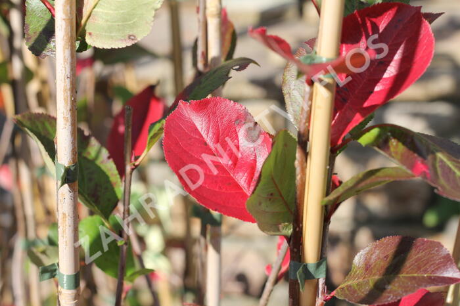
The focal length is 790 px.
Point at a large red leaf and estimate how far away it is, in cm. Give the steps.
Position in the image: (217, 152)
Opposite edges: (192, 101), (248, 220)
Size in the image = sqrt((248 - 192)**2 + (220 - 101)**2) = 132 px
Real size ~ 5.8 cm
Depth = focal length * real size / size in the image = 790 * 5.8 / 132 = 34.7 cm
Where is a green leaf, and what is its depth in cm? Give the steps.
Position in the image: (89, 162)
Opposite edges: (22, 113), (117, 200)
Size in the image = sqrt((117 - 22)**2 + (200 - 113)**2) = 129 px
Real size ~ 6.7 cm
Depth = focal length * real size / size in the image = 790 * 6.7 / 129 = 41.0 cm
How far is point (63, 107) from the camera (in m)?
0.347
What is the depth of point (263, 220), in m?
0.328
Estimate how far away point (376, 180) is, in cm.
31.0
